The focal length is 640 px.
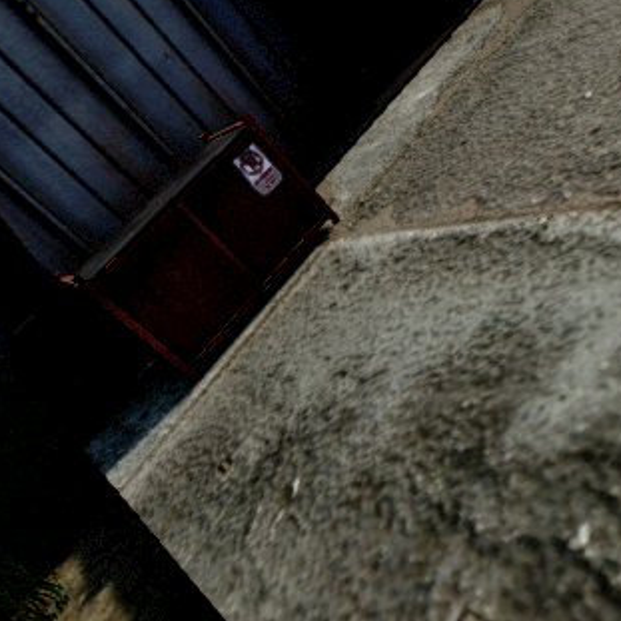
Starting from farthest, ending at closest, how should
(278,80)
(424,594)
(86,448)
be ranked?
(278,80) > (86,448) > (424,594)

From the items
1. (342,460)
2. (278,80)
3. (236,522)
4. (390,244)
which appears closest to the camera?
(342,460)

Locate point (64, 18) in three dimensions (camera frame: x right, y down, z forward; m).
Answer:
(-2.26, -2.76, 6.37)

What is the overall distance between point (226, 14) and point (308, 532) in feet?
19.4

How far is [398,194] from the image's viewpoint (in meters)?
5.33

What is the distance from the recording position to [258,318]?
5.52 m

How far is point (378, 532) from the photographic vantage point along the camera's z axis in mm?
2697

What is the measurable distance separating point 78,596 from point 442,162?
4.80 meters

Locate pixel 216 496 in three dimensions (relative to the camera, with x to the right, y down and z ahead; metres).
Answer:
(-0.52, 1.09, 3.88)

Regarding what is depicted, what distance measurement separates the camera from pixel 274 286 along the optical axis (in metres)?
5.82

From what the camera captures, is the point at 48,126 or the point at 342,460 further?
the point at 48,126

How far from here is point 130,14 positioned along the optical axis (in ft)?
21.8

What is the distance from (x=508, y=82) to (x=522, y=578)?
180 inches

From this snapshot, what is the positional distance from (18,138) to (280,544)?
4.81 m

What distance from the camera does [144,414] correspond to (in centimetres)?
577

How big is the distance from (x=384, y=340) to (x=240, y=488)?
3.88ft

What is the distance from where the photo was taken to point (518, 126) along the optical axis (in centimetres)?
462

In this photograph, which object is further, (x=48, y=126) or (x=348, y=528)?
(x=48, y=126)

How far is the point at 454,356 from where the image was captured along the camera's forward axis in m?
3.18

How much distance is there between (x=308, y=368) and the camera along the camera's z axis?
4.22 meters

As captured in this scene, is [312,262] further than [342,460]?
Yes

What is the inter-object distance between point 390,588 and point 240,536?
118 centimetres

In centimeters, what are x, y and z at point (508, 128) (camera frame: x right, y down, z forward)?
(153, -139, 472)
